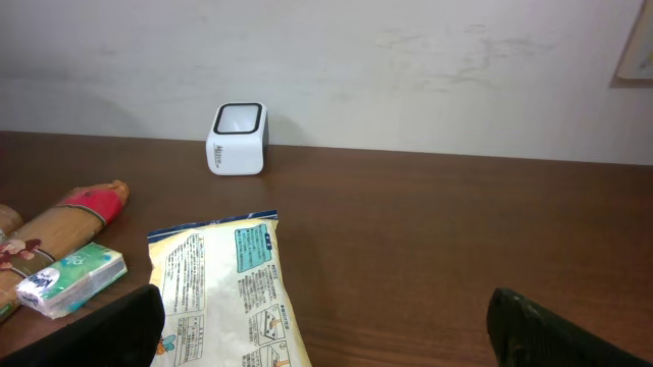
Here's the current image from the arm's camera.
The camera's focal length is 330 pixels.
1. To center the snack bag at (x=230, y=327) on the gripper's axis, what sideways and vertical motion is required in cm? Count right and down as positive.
-7.3, 13.6
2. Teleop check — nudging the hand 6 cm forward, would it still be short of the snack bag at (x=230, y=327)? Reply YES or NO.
YES
